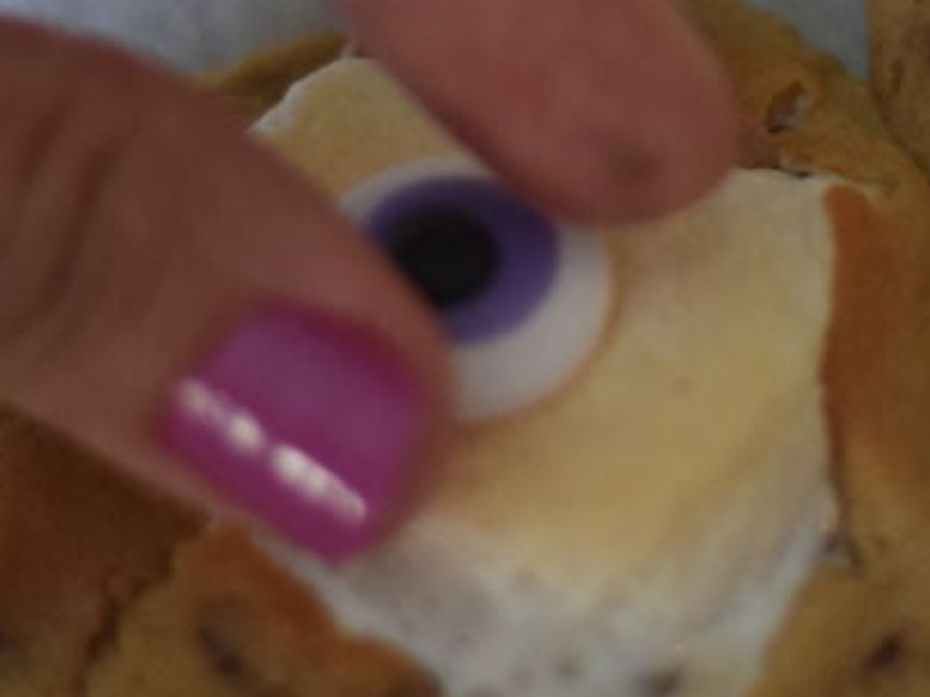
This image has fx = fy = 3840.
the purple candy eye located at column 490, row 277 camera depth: 8.0 in.
